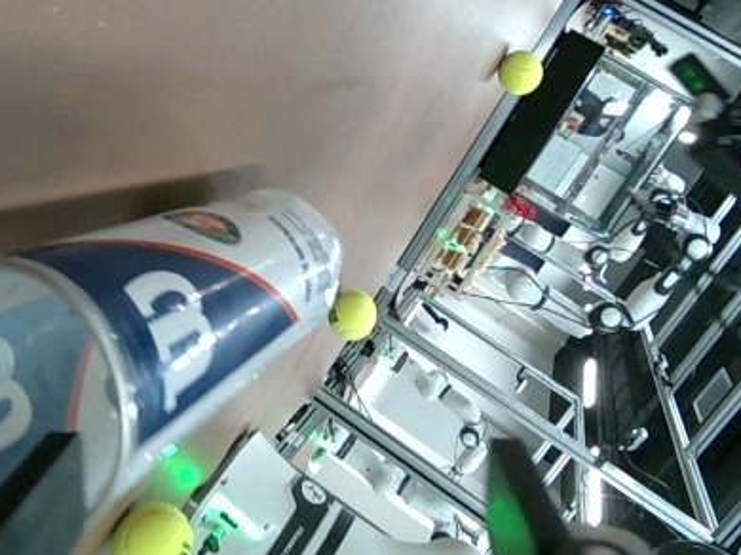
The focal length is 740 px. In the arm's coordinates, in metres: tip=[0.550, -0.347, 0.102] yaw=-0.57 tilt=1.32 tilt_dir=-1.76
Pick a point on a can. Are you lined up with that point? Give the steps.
Can: at (118, 335)
Where the gripper would land if lowered vertically: (67, 322)
Gap right in the image ≈ 0.005 m
Gap up in the image ≈ -0.005 m
Image right, in the arm's axes = (cos(yaw), sin(yaw)) = (cos(-0.57), sin(-0.57)) = (0.842, -0.540)
Image up, in the arm's axes = (-sin(yaw), cos(yaw)) = (0.540, 0.842)
Move = gap right * image right + gap up * image up = 0.005 * (0.842, -0.540) + (-0.005) * (0.540, 0.842) = (0.002, -0.007) m
Target = tip + move = (0.550, -0.347) + (0.002, -0.007) = (0.552, -0.354) m
Distance to move = sqrt(0.002^2 + (-0.007)^2) = 0.007 m
Lined up (within 0.02 m)? 0.007 < 0.02, so yes
